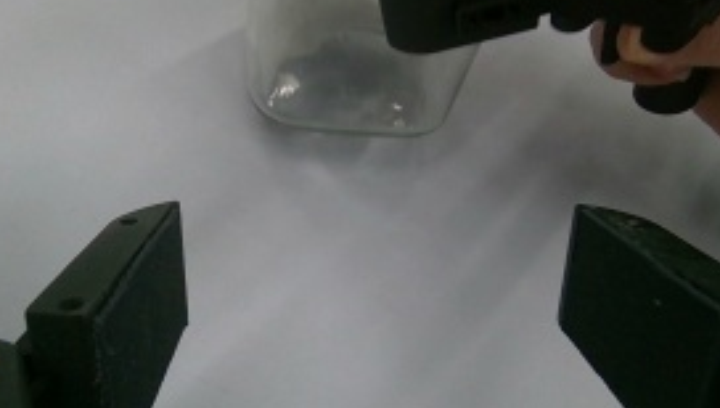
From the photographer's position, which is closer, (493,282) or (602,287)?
(602,287)

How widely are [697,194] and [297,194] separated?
20.3cm

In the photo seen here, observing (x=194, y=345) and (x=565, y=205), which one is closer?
(x=194, y=345)

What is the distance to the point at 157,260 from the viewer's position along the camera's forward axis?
86 mm

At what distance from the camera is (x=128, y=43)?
20.3 centimetres

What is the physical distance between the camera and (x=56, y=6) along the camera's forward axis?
0.199 meters

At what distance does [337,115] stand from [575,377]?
0.420ft

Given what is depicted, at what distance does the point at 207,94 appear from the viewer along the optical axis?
20.6 cm

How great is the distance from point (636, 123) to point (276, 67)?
19.3 cm

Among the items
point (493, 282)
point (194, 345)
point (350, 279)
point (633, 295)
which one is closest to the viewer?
point (633, 295)

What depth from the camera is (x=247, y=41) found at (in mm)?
215

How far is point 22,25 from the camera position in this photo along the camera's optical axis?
19.0 centimetres

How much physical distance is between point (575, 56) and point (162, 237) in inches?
10.55

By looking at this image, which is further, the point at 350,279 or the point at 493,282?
the point at 493,282

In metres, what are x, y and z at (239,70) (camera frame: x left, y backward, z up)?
(0.046, -0.217, 0.050)

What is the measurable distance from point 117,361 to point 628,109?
289mm

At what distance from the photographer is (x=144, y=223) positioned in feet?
0.295

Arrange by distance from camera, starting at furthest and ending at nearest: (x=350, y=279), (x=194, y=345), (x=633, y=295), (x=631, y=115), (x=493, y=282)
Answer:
(x=631, y=115)
(x=493, y=282)
(x=350, y=279)
(x=194, y=345)
(x=633, y=295)

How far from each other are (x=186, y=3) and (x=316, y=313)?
0.429ft

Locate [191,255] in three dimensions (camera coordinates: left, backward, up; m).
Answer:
(0.052, -0.175, -0.016)

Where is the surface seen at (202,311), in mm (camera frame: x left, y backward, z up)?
(47, -168, -32)

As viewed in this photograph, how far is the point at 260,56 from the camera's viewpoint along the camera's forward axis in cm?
19.8

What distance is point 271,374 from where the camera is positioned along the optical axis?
0.167m
